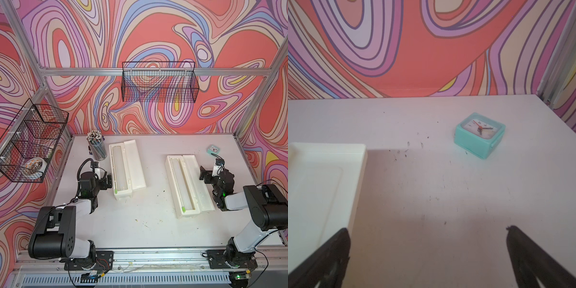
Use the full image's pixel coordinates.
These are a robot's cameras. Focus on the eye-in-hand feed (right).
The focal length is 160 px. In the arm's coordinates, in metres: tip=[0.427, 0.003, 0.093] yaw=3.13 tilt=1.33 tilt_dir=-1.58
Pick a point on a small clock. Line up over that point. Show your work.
Small clock: pixel (480, 133)
Going straight down, the gripper lands at: (430, 277)
Offset right in the image ≈ 0.076 m
Offset up in the image ≈ 0.165 m
Image right, in the arm's axes = (cos(yaw), sin(yaw)) = (cos(3.13), sin(3.13)) = (-1.000, 0.012)
Image up, in the arm's axes = (-sin(yaw), cos(yaw)) = (-0.012, -1.000)
Move = offset right * image right + offset up * image up = 0.076 * (-1.000, 0.012) + 0.165 * (-0.012, -1.000) = (-0.078, -0.164) m
Target = tip + move = (0.427, 0.003) + (-0.078, -0.164) = (0.349, -0.161) m
Length of the move = sqrt((-0.078)^2 + (-0.164)^2) = 0.182 m
Lined up before moving (within 0.02 m)? 0.182 >= 0.02, so no
